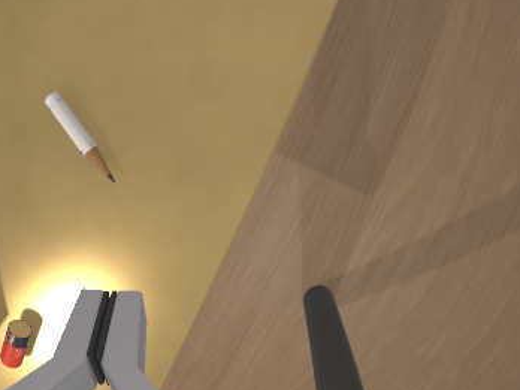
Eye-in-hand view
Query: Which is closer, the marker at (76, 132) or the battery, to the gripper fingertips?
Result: The marker.
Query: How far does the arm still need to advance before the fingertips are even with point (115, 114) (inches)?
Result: Approx. 7.8 in.
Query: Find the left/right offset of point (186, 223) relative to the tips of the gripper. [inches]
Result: 0.5 in to the right.
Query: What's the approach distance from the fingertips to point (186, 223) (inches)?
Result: Approx. 6.3 in.
